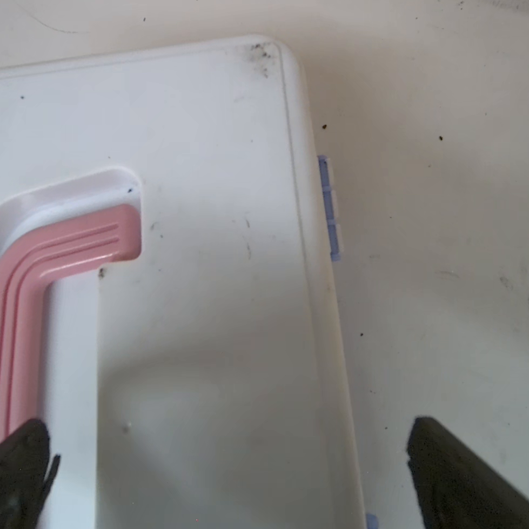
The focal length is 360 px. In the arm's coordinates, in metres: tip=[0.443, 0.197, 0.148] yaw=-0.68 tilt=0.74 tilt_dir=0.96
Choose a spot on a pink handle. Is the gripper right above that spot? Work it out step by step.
Pink handle: pixel (55, 251)
Where the gripper would land: (226, 431)
Offset right in the picture: about -0.059 m
Offset up in the picture: about 0.051 m
Picture right, in the arm's axes = (cos(yaw), sin(yaw)) = (cos(-0.68), sin(-0.68)) = (0.778, -0.629)
Picture up, in the arm's axes = (-sin(yaw), cos(yaw)) = (0.629, 0.778)
Move = offset right * picture right + offset up * picture up = -0.059 * (0.778, -0.629) + 0.051 * (0.629, 0.778) = (-0.014, 0.077) m
Goal = tip + move = (0.443, 0.197) + (-0.014, 0.077) = (0.429, 0.274) m
Distance to move = sqrt((-0.014)^2 + 0.077^2) = 0.078 m
Lined up (within 0.02 m)? 0.078 >= 0.02, so no
